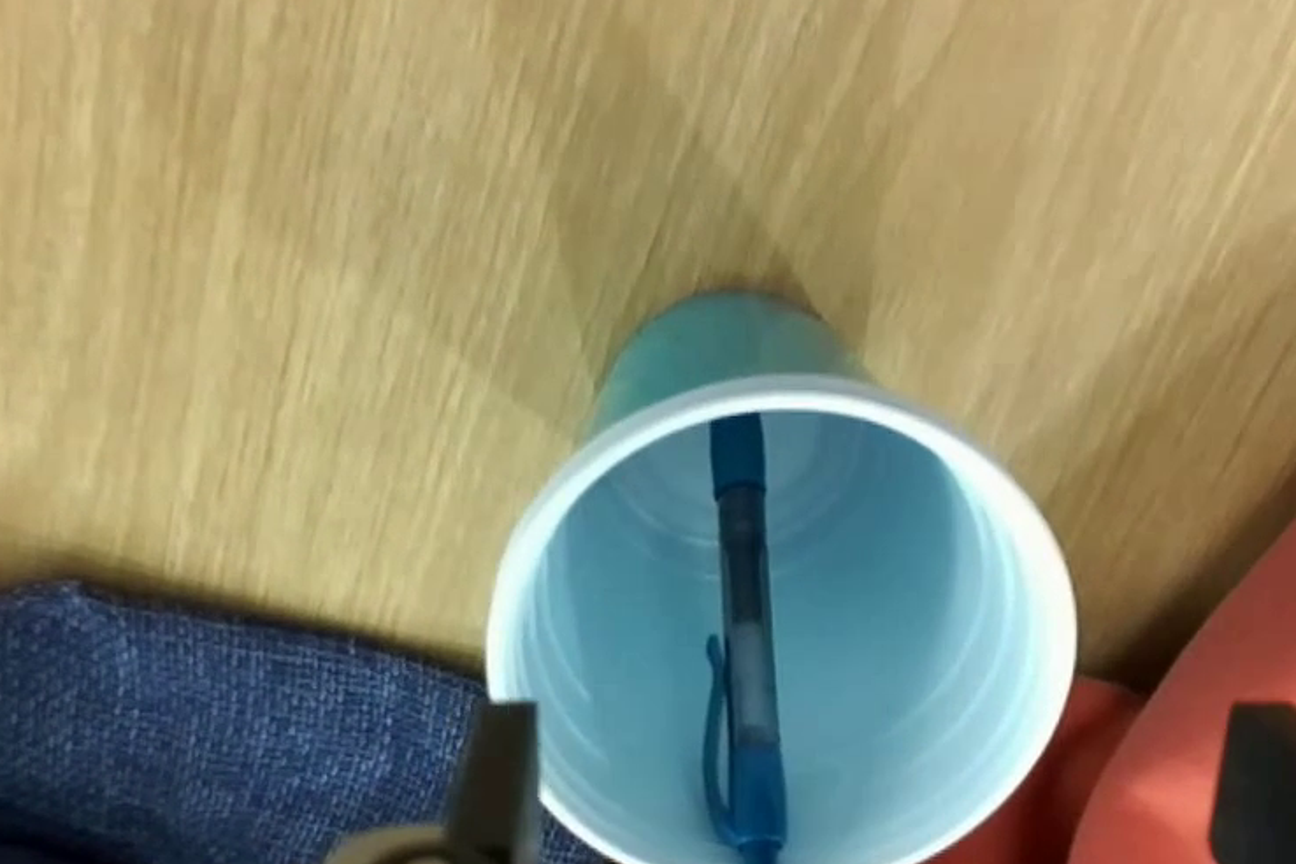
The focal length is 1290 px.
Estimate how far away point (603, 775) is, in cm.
23.3
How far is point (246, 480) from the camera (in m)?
0.32
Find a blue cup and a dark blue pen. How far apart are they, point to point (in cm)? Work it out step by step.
Blue cup: pixel (922, 596), depth ≈ 26.9 cm
Dark blue pen: pixel (741, 652), depth ≈ 27.7 cm
Offset across the image ≈ 3.9 cm
Depth offset = 27.7 − 26.9 = 0.8 cm
Total distance = √(offset across the image² + depth offset²) = √(3.9² + 0.8²) = 4.0 cm
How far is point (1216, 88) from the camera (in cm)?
28.7
